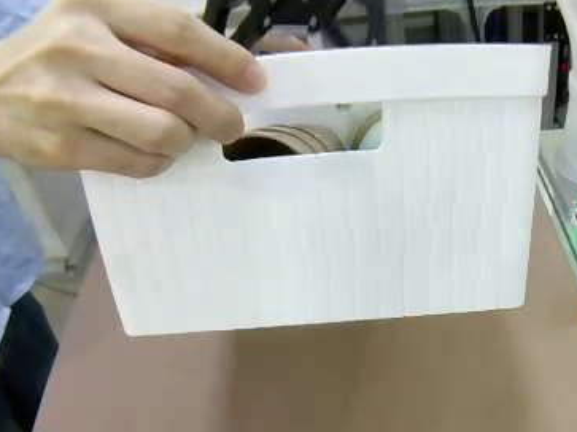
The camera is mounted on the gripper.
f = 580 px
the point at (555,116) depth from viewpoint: 2.09 metres
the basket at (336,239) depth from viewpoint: 0.30 metres
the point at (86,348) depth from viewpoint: 0.64 metres
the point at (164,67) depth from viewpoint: 0.22 metres
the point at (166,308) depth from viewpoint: 0.32 metres
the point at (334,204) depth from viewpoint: 0.29 metres
